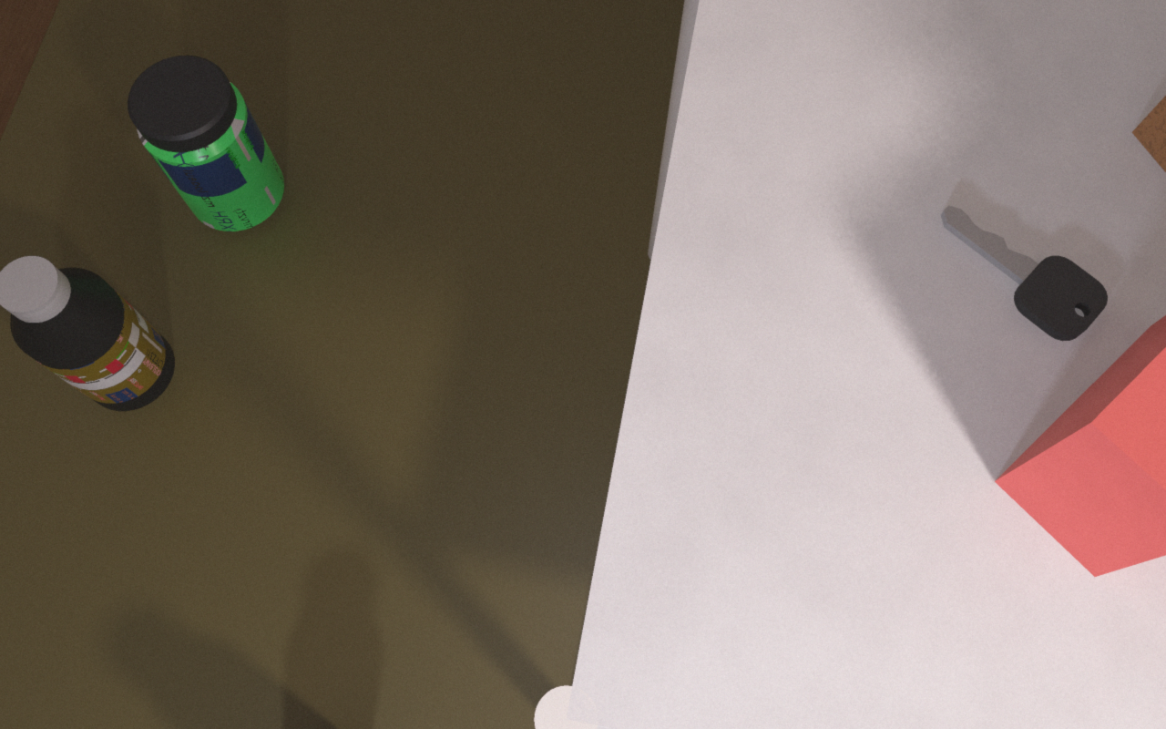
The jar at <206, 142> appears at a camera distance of 53.4 centimeters.
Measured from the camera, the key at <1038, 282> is 25.7 centimeters away.
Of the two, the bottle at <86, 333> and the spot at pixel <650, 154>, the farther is the spot at pixel <650, 154>.
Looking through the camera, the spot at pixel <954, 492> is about 24.1 centimeters away.
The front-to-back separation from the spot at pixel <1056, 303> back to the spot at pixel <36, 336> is 23.6 centimeters.
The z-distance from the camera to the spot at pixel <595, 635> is 22.9 centimeters.
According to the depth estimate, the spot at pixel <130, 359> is 53.7 centimeters from the camera.
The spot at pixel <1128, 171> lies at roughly 27.4 centimeters from the camera.
